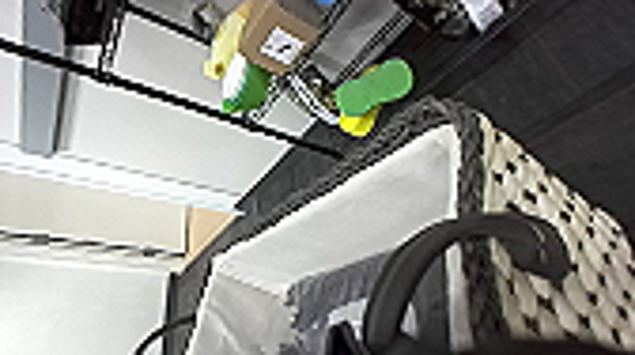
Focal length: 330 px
Prompt: Quick one: depth of the green toy @ (372, 88) in m?
Response: 0.985 meters

Prompt: Let me know the depth of point (330, 92). Answer in m.
Response: 1.114 meters

Prompt: Could you estimate how far the small box @ (274, 32) is from the camera in m?
Response: 0.748 meters

Prompt: How far does the small box @ (274, 32) sit from the green toy @ (372, 88) in m?
Response: 0.364 meters

Prompt: Please determine how far apart point (610, 209) and point (209, 149) are. Answer in m.
Response: 1.561 meters

Prompt: Estimate depth: point (81, 322). Answer in m.
Response: 2.547 meters

Prompt: For this image, is the camera closer to point (610, 209) or not, when compared with point (523, 122)? True or false?
Response: True

Prompt: How far into the scene is point (107, 251), counting from the camera in m?
Response: 2.761 meters

